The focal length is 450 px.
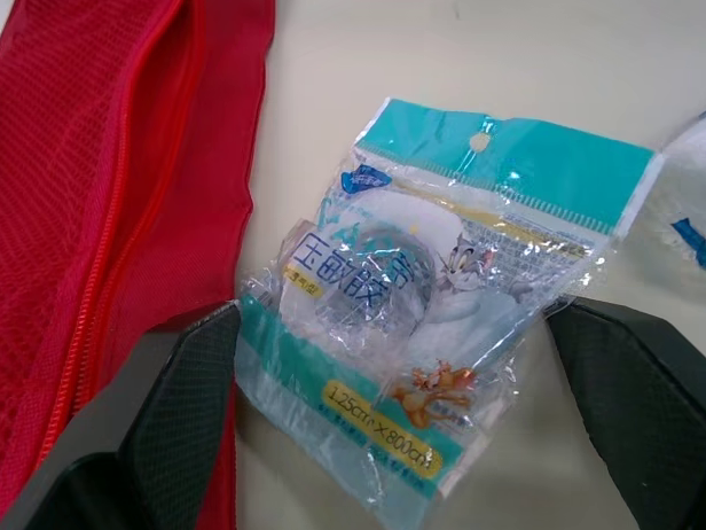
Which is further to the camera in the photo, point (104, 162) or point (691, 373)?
point (104, 162)

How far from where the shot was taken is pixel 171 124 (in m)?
0.127

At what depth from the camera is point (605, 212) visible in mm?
87

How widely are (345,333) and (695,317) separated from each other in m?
0.073

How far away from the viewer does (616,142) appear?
93 millimetres

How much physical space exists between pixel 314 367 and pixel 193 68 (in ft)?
0.322

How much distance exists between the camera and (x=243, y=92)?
0.492ft

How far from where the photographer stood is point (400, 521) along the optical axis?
84 millimetres

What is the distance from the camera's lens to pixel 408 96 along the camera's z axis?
0.139 m

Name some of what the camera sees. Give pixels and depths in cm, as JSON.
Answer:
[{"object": "teal header", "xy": [534, 160], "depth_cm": 9.9}]

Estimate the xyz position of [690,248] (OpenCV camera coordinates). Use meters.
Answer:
(0.070, -0.003, 0.092)

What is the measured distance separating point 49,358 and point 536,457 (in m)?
0.104

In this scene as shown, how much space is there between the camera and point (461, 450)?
0.274 ft

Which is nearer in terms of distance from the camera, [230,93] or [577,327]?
[577,327]

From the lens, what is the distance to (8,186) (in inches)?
5.72

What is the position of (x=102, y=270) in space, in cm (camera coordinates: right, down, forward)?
(-5.6, 0.1, 9.9)

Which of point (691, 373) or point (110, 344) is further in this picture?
point (110, 344)

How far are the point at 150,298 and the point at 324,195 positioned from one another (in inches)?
2.01
